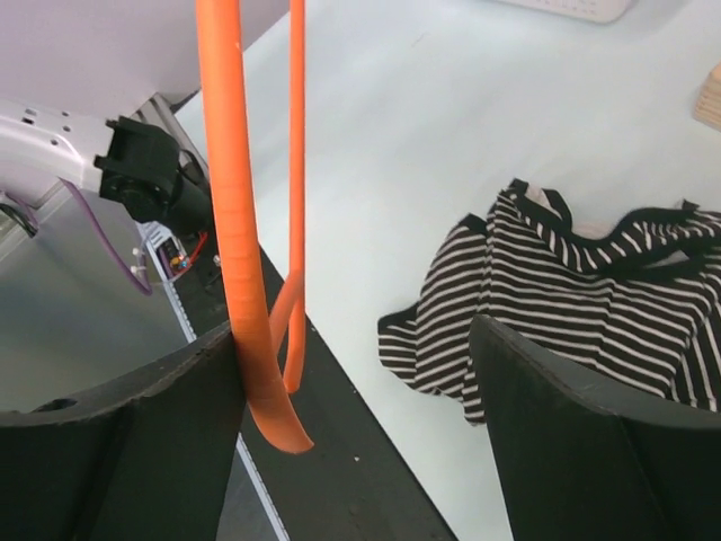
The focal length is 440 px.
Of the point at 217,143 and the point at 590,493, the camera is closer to the point at 590,493.
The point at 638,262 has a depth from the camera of two hundred ninety-five millimetres.
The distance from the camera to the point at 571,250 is three hundred twelve millimetres.
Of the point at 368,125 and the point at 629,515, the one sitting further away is the point at 368,125.
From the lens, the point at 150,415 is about seventy-eight millimetres away.
